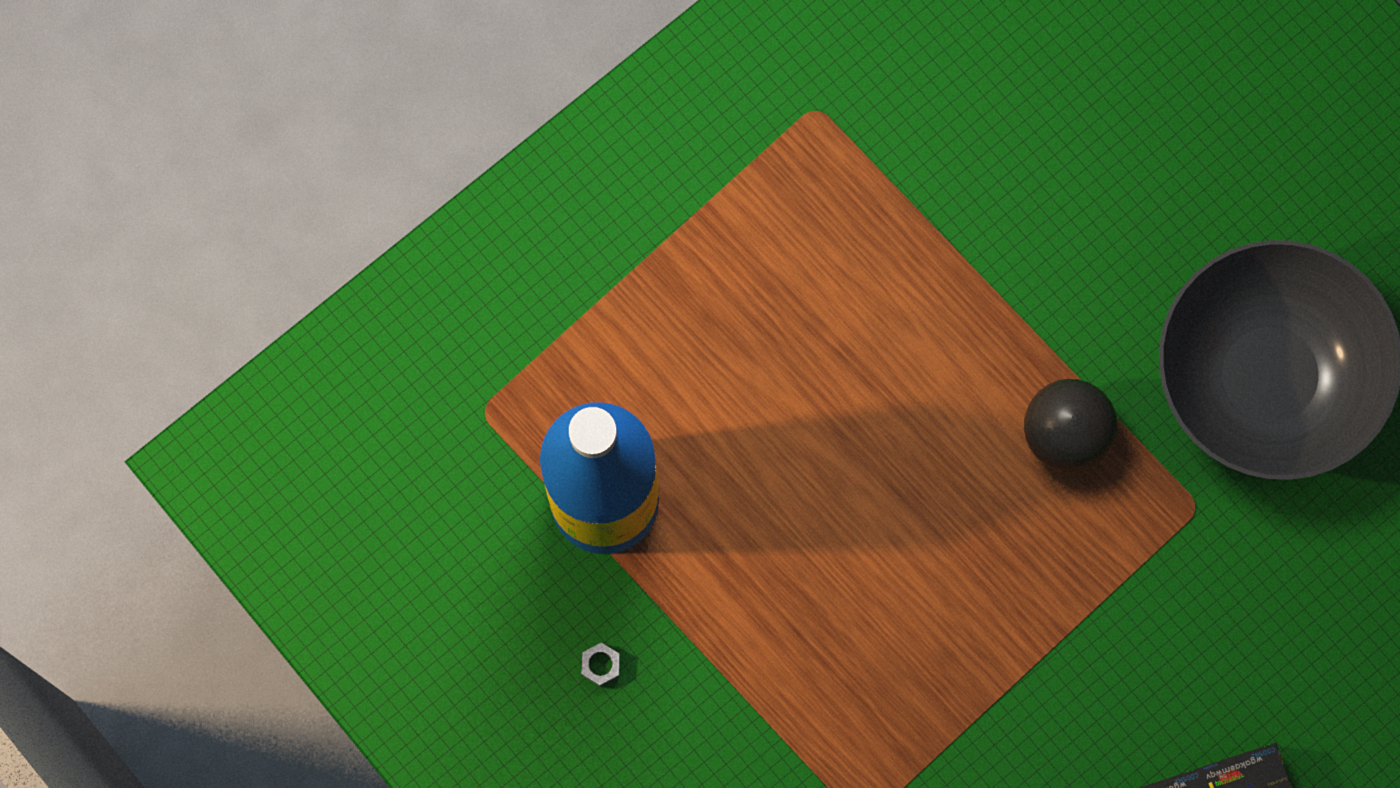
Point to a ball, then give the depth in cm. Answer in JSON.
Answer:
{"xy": [1070, 425], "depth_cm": 308.8}

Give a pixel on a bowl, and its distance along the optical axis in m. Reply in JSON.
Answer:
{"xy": [1280, 359], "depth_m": 3.157}

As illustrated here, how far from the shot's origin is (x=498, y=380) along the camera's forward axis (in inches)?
124.49

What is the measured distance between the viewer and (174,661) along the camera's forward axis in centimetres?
382.7

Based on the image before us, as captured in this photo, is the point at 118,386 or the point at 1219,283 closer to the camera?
the point at 1219,283

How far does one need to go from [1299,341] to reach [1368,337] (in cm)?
5.3

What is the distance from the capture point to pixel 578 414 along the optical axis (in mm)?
2851

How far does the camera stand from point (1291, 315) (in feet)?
10.368

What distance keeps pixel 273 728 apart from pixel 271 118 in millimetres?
532

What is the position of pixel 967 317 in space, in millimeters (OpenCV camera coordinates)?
(189, -54, 3167)

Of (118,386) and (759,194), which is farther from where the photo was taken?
(118,386)

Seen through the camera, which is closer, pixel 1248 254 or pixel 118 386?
pixel 1248 254

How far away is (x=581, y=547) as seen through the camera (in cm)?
313.1

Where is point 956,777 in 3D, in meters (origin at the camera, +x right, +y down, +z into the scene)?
(0.178, 0.266, 3.112)

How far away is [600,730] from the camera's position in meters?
3.119

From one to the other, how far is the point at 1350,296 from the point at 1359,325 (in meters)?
0.022

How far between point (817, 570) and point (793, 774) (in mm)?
144

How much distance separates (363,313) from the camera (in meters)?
3.171

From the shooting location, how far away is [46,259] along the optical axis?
3888 millimetres
